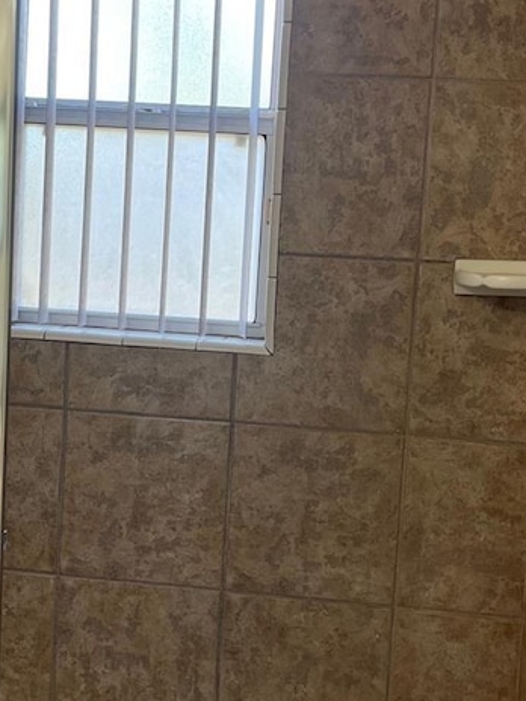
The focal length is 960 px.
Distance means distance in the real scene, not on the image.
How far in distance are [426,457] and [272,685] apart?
1.81 ft

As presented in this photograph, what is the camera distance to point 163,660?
6.41ft

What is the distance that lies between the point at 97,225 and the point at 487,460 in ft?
2.96

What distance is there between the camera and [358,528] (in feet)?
6.18

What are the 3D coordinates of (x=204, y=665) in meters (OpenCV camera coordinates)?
(-0.12, 0.63, 1.94)

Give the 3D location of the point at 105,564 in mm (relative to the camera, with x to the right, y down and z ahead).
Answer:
(-321, 433, 1948)

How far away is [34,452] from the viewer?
1.94 metres

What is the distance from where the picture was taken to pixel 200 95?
1881 millimetres

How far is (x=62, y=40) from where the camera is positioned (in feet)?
6.26

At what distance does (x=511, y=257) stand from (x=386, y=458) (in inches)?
17.7

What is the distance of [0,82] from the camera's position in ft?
3.14

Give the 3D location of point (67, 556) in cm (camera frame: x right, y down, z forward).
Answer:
(-40, 42, 196)

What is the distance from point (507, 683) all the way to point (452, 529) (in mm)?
319

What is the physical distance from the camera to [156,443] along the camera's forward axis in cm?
191

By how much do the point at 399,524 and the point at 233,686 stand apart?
47 centimetres

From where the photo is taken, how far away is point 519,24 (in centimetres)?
176

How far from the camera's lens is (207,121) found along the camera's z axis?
1.89m

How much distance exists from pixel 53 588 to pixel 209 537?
0.35m
